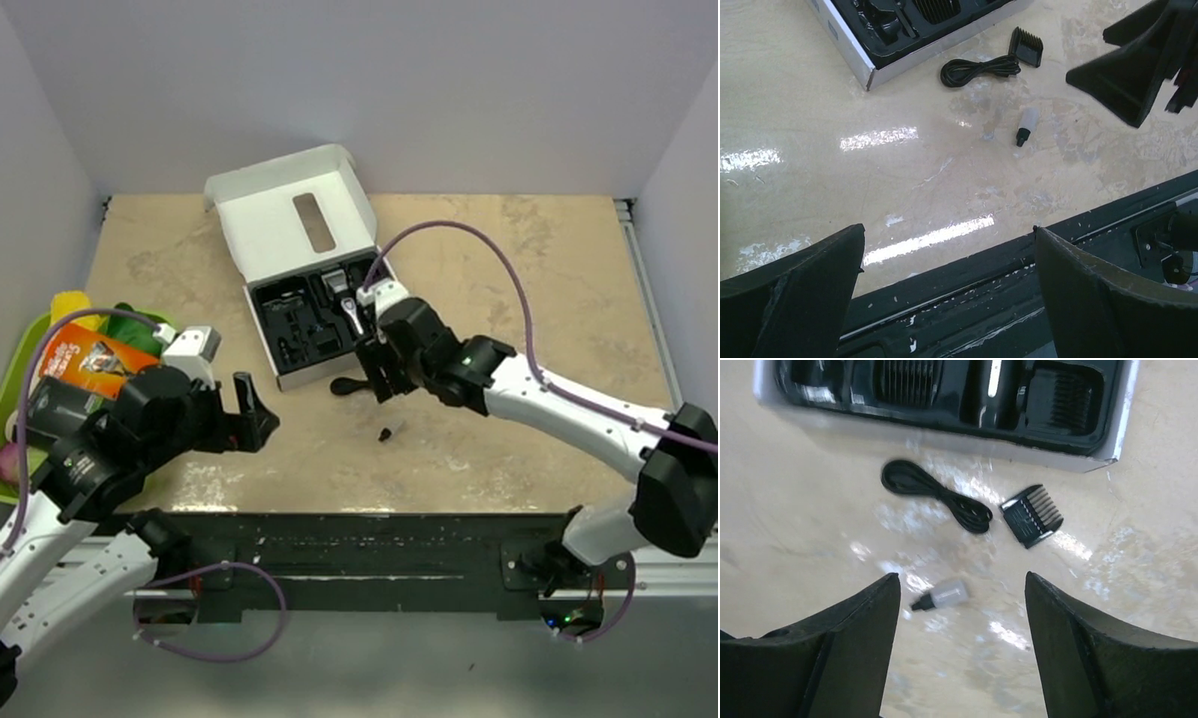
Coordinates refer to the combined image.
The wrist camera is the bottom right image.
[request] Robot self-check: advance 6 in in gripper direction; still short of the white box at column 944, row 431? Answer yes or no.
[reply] No.
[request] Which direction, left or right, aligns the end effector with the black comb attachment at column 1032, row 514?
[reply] Right.
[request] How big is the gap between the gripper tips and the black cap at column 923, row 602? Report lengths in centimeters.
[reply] Roughly 14.5 cm.
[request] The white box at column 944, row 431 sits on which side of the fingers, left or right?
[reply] Left.
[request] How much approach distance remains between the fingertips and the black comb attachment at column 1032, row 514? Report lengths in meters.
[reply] Roughly 0.113 m.
